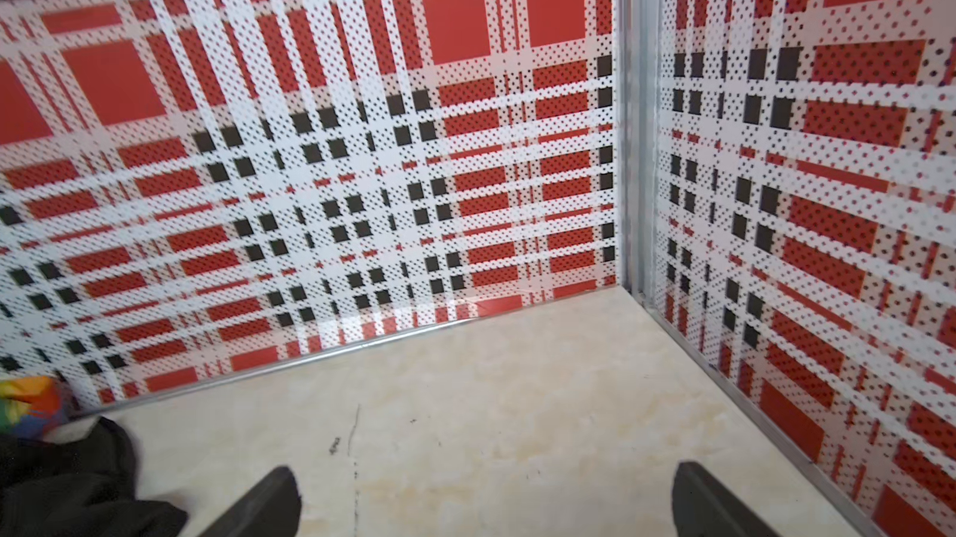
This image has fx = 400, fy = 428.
1. What is the lateral distance, with direction, from the gripper tips to the black fabric at (74, 528), in cm? Format: JSON Use signs: + is right.
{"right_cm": -32.3}
2. How far in front of the tool tip does the black fabric at (74, 528) sit along the gripper's axis, ignoring sideways offset, in cm? Format: JSON
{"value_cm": 13.5}
3. Am I supposed to move up or down in my camera frame to point at the black fabric at (74, 528)? Format: JSON
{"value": "down"}
